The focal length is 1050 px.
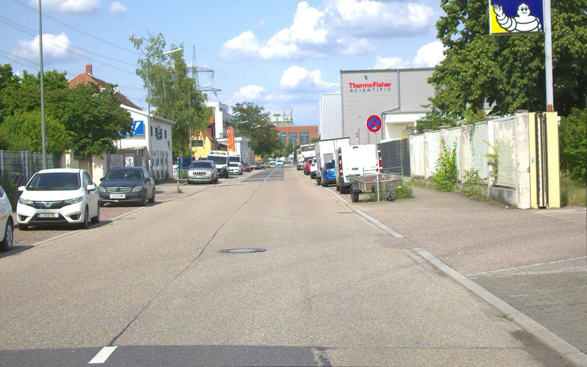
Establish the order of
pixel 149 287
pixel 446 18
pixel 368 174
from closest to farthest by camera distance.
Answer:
1. pixel 149 287
2. pixel 368 174
3. pixel 446 18

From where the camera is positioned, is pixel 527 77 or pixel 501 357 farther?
pixel 527 77

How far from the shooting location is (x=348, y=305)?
11099 mm

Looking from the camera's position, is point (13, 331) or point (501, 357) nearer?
point (501, 357)

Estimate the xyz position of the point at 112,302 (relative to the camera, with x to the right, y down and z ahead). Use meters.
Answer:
(-1.98, 1.35, 11.60)

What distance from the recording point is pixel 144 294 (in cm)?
1208

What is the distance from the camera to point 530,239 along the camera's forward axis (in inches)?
709

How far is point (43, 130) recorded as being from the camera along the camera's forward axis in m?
41.3

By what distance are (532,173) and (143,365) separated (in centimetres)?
2049

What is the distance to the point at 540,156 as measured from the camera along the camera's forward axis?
2690 centimetres

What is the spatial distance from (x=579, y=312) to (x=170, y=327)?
3931 mm

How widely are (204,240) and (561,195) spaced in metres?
11.0

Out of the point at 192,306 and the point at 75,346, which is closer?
the point at 75,346

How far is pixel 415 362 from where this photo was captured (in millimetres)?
7974

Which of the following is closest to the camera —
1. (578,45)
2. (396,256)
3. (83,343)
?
(83,343)

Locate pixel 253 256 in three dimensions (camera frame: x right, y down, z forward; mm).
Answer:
(-600, 1211, 16605)

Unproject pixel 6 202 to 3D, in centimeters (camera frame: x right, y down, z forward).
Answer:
(-510, 39, 1874)

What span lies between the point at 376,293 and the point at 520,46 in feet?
139

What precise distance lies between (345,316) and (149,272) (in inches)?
202

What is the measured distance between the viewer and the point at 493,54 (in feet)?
170

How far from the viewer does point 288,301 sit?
447 inches

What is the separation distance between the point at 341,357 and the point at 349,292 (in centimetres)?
385

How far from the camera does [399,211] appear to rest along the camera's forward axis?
92.7 ft
